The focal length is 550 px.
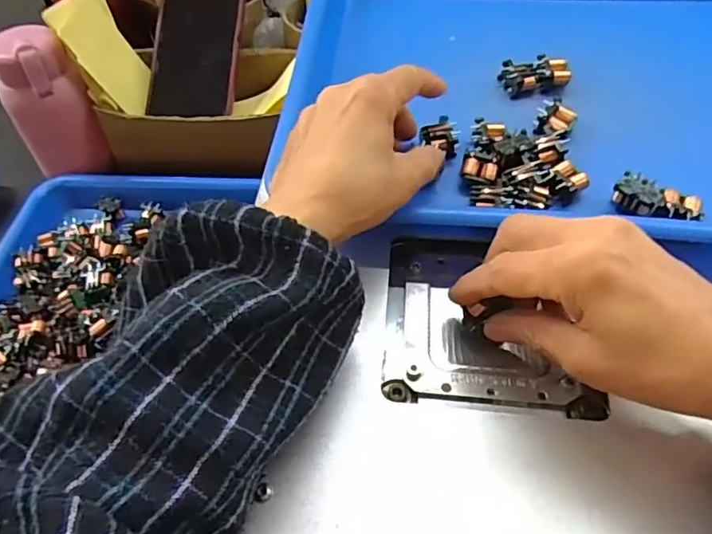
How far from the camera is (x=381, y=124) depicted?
0.824ft

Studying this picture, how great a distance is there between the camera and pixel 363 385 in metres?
0.25

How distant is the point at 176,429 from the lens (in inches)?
6.98

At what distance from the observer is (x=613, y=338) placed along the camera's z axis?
0.642ft

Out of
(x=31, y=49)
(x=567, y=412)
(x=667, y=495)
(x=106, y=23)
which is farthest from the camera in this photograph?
(x=106, y=23)

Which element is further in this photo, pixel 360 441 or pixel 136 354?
pixel 360 441

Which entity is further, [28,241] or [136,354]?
[28,241]

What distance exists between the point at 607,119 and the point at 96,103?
0.43 meters

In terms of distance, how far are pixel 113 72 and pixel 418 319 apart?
0.38 metres

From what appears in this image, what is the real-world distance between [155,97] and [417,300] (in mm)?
356

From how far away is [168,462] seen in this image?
176mm

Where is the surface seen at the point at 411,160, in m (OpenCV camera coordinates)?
(0.026, -0.051, 0.263)

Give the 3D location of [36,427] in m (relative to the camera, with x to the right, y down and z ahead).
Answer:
(-0.107, 0.054, 0.182)

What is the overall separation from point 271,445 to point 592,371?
0.12 m

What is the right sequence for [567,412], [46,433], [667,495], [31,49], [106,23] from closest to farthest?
[46,433], [667,495], [567,412], [31,49], [106,23]

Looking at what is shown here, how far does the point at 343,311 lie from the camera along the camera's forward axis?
227mm

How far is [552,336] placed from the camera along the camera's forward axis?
22.4 cm

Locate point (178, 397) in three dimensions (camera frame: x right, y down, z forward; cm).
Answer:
(-6.0, 4.4, 18.5)

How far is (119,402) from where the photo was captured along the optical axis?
0.583ft

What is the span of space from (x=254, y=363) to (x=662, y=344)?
0.14 metres

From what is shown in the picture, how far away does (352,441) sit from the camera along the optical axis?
0.23 metres

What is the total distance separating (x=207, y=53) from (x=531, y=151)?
0.34m

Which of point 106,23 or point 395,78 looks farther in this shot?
point 106,23
